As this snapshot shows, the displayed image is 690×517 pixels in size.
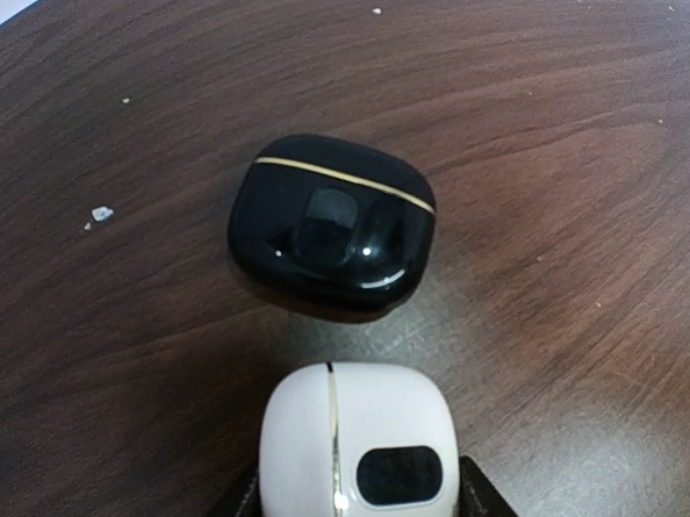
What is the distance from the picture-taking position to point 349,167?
0.098 metres

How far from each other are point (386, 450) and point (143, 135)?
0.414 feet

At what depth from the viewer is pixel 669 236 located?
130 millimetres

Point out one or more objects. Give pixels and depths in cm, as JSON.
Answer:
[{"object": "black charging case", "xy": [332, 222], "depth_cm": 9.4}, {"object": "white charging case", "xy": [358, 460], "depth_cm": 6.8}]

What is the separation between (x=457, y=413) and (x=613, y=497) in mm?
73

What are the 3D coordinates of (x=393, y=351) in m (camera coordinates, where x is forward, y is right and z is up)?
(0.108, 0.014, -0.026)

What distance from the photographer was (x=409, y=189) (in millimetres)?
98

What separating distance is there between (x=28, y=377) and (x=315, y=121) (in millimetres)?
130

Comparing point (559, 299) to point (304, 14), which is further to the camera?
point (304, 14)

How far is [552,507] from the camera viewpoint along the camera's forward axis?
0.096 meters

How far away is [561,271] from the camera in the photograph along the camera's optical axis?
120 millimetres

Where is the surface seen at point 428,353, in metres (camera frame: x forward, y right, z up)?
(0.109, 0.024, -0.027)

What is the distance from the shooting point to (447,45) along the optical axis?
0.482ft

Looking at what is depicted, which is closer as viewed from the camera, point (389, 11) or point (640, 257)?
point (640, 257)

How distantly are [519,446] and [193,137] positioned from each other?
0.480 ft

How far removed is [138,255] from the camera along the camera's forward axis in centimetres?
11.1

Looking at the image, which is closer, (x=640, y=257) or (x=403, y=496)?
(x=403, y=496)

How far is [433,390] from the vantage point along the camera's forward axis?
0.082 m
